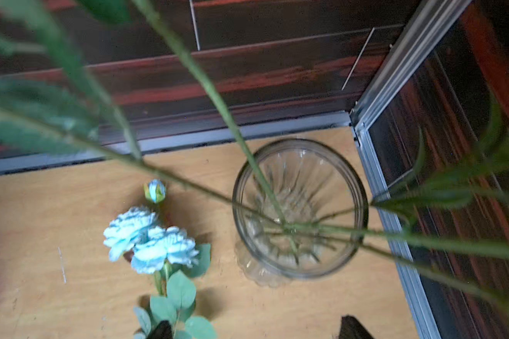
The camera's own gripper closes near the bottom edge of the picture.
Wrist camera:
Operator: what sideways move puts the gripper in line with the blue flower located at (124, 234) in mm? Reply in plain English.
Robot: 161 mm left, roughly.
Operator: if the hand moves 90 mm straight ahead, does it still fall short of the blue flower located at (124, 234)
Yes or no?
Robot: yes
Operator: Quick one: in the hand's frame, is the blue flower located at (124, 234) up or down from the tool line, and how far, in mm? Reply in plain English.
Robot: Move the gripper 109 mm down.
